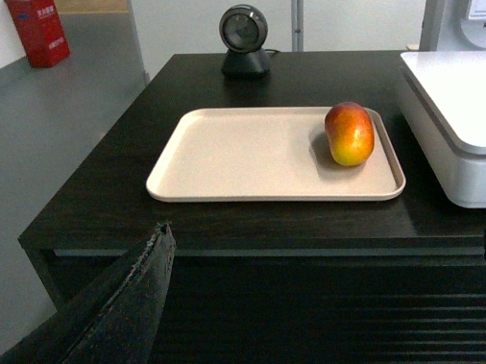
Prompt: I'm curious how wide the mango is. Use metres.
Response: Looks like 0.058 metres.

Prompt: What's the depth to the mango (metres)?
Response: 0.463 metres from the camera.

